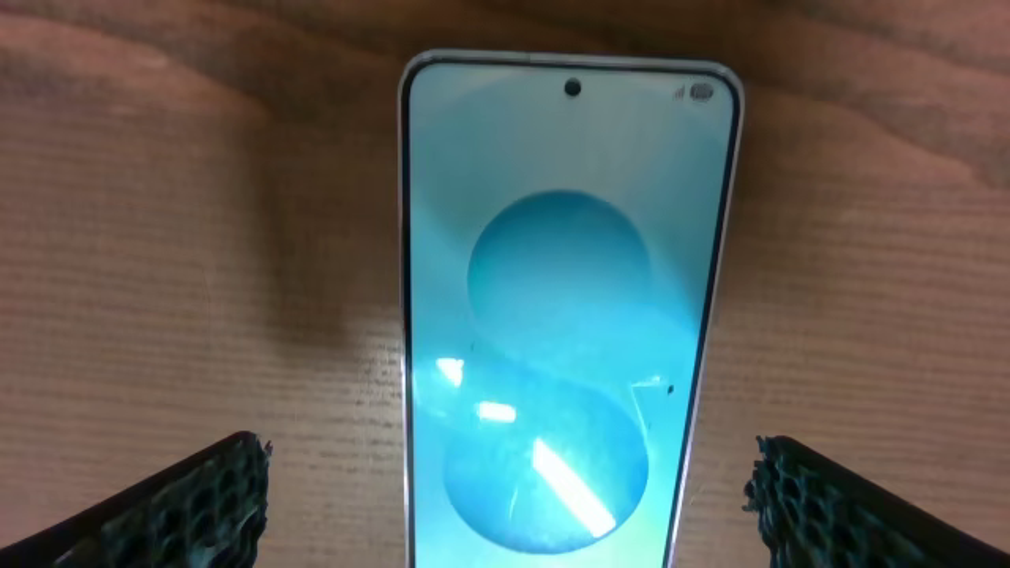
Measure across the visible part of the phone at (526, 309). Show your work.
Physical size ≈ 6.8 cm
Edge pixels: (404, 309), (709, 309)
Apparent size = 709 − 404 = 305 px
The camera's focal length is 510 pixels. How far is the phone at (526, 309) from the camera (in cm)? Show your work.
Depth = focal length × physical size / apparent size = 510 × 6.8 / 305 = 11.4 cm
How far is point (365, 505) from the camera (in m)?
0.138
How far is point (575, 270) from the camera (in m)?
0.111
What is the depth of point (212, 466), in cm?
7.9
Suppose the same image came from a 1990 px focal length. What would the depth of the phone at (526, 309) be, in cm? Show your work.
Depth = focal length × physical size / apparent size = 1990 × 6.8 / 305 = 44.4 cm
